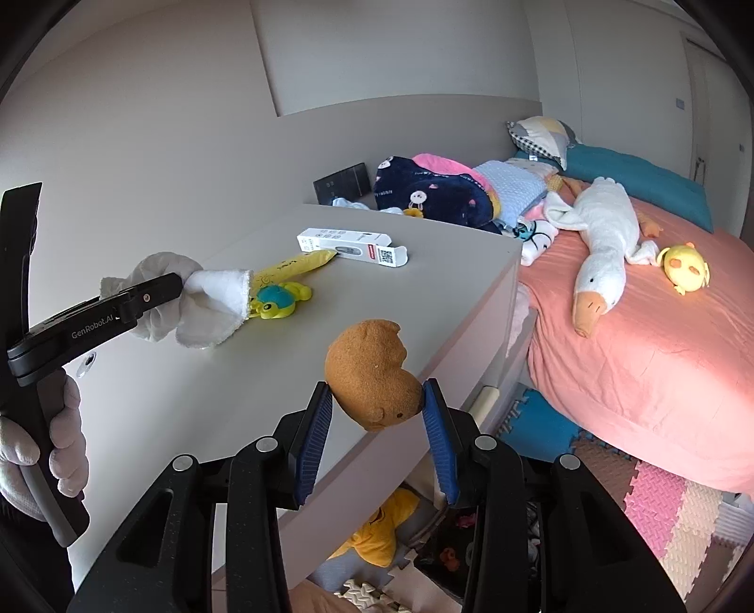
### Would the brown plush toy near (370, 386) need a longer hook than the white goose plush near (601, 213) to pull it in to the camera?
no

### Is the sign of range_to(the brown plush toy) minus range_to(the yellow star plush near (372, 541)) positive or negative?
negative

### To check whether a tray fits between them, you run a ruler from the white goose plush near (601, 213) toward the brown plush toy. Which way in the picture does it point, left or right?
left

